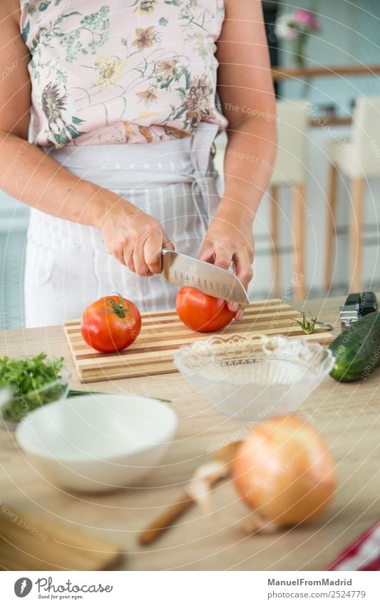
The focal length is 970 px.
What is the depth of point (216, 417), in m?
1.07
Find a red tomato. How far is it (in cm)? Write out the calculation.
Pixel: (110, 324)
Opposite edges: (81, 332), (140, 315)
Size in pixels = √((140 - 81)² + (332 - 315)²) = 61 px
Real size ≈ 8.1 cm
Depth = focal length × real size / size in pixels = 970 × 8.1 / 61 = 128.8 cm
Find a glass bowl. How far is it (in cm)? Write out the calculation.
Pixel: (254, 372)
Opposite edges: (177, 367), (328, 373)
Size in pixels = √((328 - 177)² + (373 - 367)²) = 151 px
Real size ≈ 17.5 cm
Depth = focal length × real size / size in pixels = 970 × 17.5 / 151 = 112.4 cm
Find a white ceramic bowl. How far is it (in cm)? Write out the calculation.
Pixel: (97, 440)
Opposite edges: (21, 448), (174, 432)
Size in pixels = √((174 - 21)² + (448 - 432)²) = 154 px
Real size ≈ 15.9 cm
Depth = focal length × real size / size in pixels = 970 × 15.9 / 154 = 100.1 cm
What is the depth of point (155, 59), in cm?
140.2
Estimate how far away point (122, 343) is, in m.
1.28
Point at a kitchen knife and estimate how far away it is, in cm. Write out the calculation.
Pixel: (202, 277)
Opposite edges: (162, 260), (247, 296)
Size in pixels = √((247 - 162)² + (296 - 260)²) = 92 px
Real size ≈ 12.3 cm
Depth = focal length × real size / size in pixels = 970 × 12.3 / 92 = 129.7 cm
